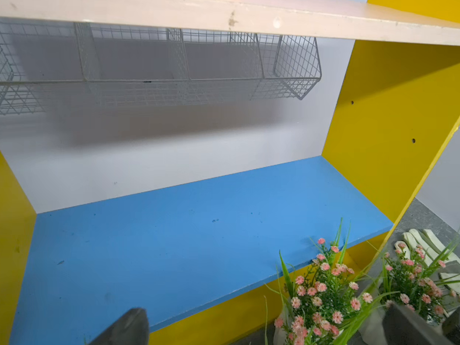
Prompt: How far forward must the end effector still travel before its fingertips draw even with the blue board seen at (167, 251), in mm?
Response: 184 mm

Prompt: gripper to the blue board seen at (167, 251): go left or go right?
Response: left

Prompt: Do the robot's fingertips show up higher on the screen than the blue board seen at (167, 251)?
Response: no

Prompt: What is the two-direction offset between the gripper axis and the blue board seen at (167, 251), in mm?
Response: left: 122 mm and down: 131 mm

